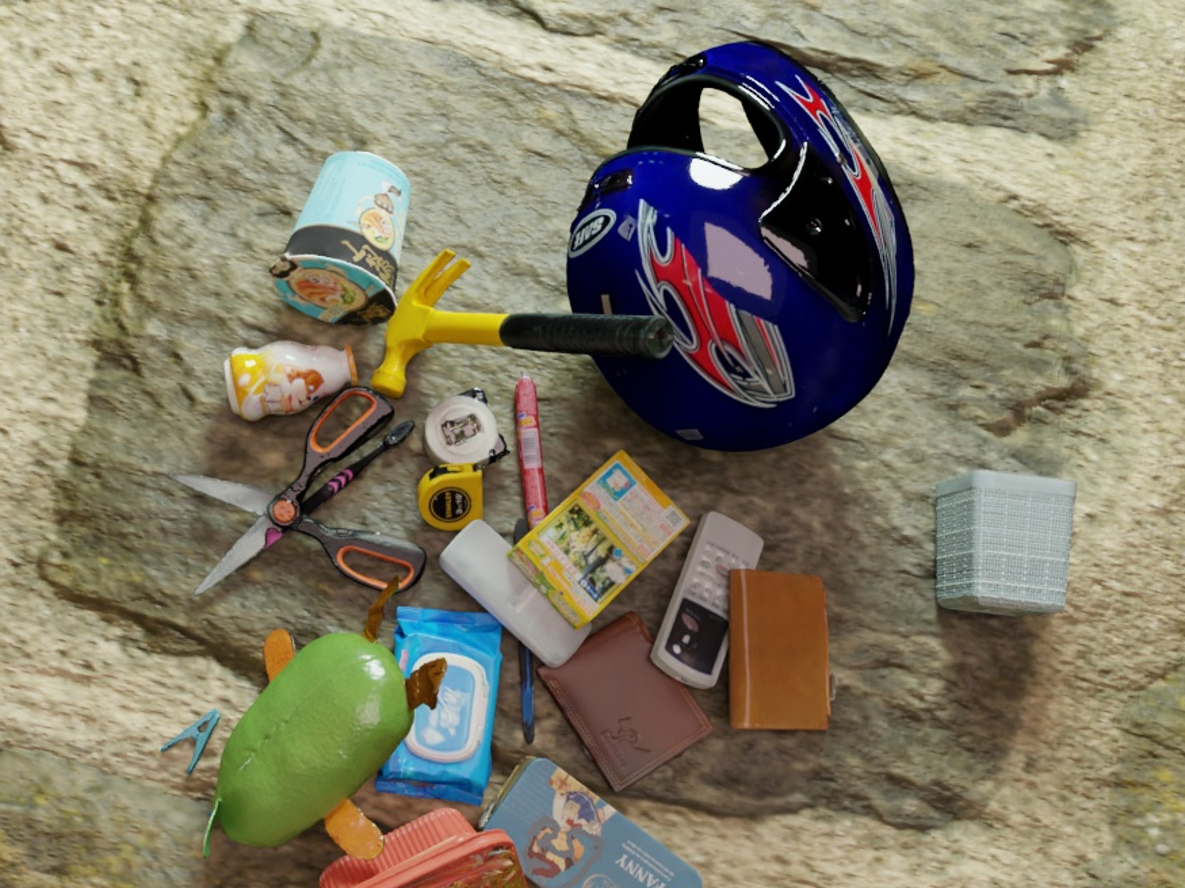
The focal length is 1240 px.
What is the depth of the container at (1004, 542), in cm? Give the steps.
Opposite edges: (1004, 472), (1005, 614)
Physical size across the view ≈ 12.1 cm
Size in the image = √((1005 - 1004)² + (614 - 472)²) = 142 px
Distance from the camera = focal length × physical size / size in the image = 1240 × 12.1 / 142 = 105.7 cm
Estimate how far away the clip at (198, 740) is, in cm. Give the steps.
Opposite edges: (217, 709), (189, 775)
Physical size across the view ≈ 5.8 cm
Size in the image = √((217 - 189)² + (775 - 709)²) = 72 px
Distance from the camera = focal length × physical size / size in the image = 1240 × 5.8 / 72 = 99.9 cm
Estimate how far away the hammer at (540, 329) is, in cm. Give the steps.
Opposite edges: (371, 377), (674, 331)
Physical size across the view ≈ 24.1 cm
Size in the image = √((674 - 371)² + (377 - 331)²) = 306 px
Distance from the camera = focal length × physical size / size in the image = 1240 × 24.1 / 306 = 97.7 cm
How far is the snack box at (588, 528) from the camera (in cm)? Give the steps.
Opposite edges: (541, 594), (656, 485)
Physical size across the view ≈ 13.2 cm
Size in the image = √((656 - 541)² + (594 - 485)²) = 158 px
Distance from the camera = focal length × physical size / size in the image = 1240 × 13.2 / 158 = 103.6 cm
